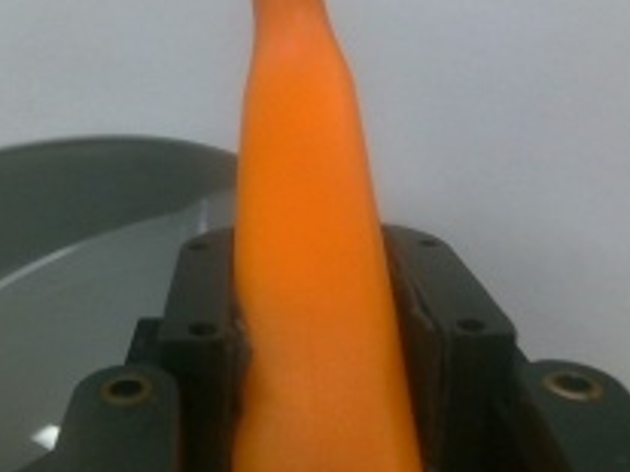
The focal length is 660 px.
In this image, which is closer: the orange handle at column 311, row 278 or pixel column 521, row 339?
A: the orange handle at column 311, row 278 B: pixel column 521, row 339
A
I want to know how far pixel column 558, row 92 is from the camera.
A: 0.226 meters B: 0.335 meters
A
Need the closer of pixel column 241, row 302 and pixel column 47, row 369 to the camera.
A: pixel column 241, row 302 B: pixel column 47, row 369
A
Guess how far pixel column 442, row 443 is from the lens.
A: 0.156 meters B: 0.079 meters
B
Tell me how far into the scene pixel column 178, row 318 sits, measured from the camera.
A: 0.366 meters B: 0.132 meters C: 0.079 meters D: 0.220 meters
C
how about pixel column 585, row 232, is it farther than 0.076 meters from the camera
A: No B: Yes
B
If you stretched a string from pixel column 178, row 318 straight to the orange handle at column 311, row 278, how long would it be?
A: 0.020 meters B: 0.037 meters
A
